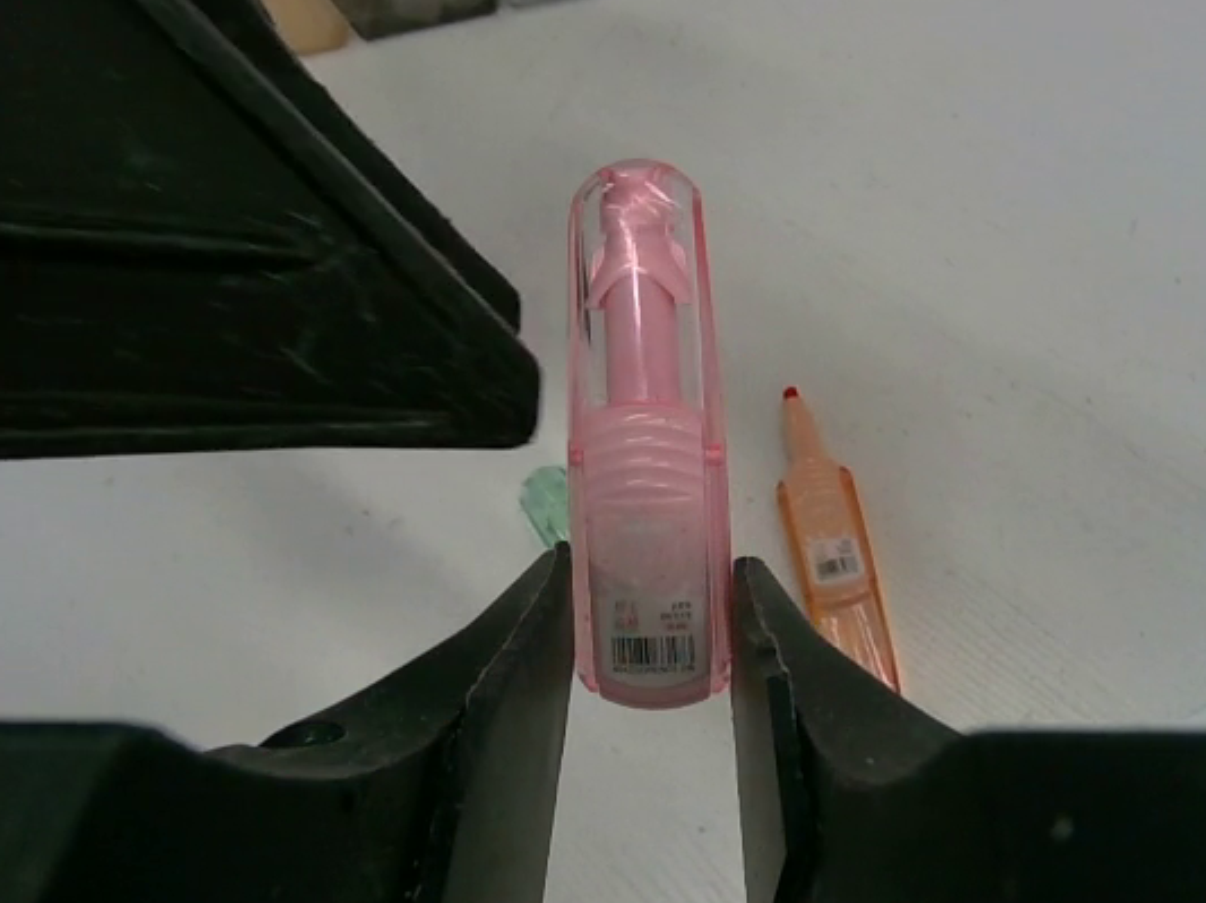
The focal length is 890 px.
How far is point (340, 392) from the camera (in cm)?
11.1
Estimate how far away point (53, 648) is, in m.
0.36
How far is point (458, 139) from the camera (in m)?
0.40
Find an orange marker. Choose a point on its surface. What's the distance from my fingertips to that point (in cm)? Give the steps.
Where the fingertips would meet: at (655, 578), depth ≈ 14.9 cm
Orange marker: at (820, 510), depth ≈ 29.3 cm
Forward = object depth − fingertip depth = 29.3 − 14.9 = 14.4 cm
Right of the fingertips ≈ 4.8 cm
Down from the fingertips ≈ -0.6 cm
Distance = √(forward² + right² + down²) = √(14.4² + 4.8² + (-0.6)²) = 15.2 cm
